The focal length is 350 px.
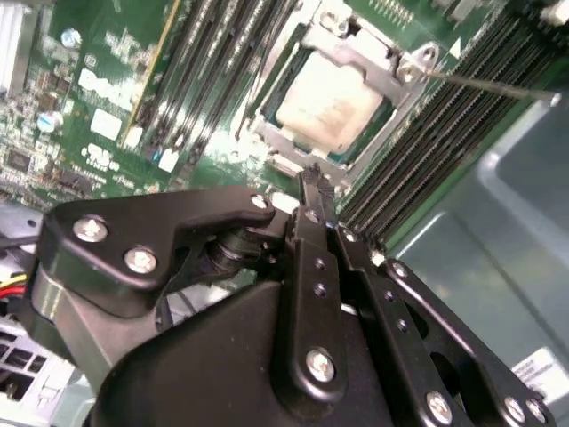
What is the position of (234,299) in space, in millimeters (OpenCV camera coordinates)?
(-11, 20, 81)

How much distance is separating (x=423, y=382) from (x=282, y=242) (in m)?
0.06

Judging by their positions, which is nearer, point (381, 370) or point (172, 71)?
point (381, 370)

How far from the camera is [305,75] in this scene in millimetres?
166

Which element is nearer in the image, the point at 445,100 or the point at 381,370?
the point at 381,370

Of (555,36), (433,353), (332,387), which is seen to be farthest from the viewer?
(555,36)

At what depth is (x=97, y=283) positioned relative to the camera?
6.6cm

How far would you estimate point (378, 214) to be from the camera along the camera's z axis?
21.3 centimetres

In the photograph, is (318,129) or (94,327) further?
(318,129)

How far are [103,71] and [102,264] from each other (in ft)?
0.47

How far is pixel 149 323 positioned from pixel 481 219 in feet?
0.56

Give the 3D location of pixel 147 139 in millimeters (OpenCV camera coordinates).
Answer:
(-67, -36, 174)

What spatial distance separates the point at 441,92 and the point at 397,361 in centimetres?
14.9

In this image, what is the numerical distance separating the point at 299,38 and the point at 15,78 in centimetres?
13.7

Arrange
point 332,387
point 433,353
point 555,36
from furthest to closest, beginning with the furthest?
1. point 555,36
2. point 433,353
3. point 332,387

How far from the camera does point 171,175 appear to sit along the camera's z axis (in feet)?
0.66

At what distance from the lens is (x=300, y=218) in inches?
4.81

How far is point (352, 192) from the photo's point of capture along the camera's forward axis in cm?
20.6

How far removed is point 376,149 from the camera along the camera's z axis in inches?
7.59

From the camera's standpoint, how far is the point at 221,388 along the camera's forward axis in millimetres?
59

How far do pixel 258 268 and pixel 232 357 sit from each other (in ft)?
0.17

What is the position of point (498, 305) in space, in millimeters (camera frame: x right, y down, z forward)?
(94, 41, 152)

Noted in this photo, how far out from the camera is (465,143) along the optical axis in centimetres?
19.1
